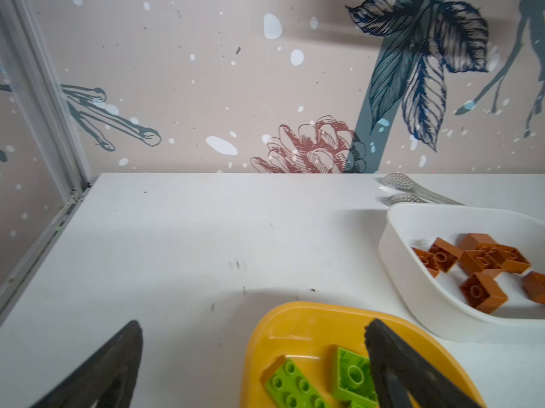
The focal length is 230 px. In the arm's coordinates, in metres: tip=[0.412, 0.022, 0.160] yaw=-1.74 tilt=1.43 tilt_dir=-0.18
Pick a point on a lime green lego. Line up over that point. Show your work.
Lime green lego: pixel (292, 393)
Going straight down, the gripper lands at: (240, 404)
Offset right in the picture ≈ 0.046 m
Offset up in the picture ≈ 0.023 m
Picture right, in the arm's axes = (cos(yaw), sin(yaw)) = (cos(-1.74), sin(-1.74)) = (-0.168, -0.986)
Picture up, in the arm's axes = (-sin(yaw), cos(yaw)) = (0.986, -0.168)
Move = offset right * picture right + offset up * picture up = 0.046 * (-0.168, -0.986) + 0.023 * (0.986, -0.168) = (0.015, -0.049) m
New position = tip + move = (0.412, 0.022) + (0.015, -0.049) = (0.427, -0.027) m
Length of the move = sqrt(0.015^2 + (-0.049)^2) = 0.051 m
Lined up before moving (within 0.02 m)? 0.051 >= 0.02, so no
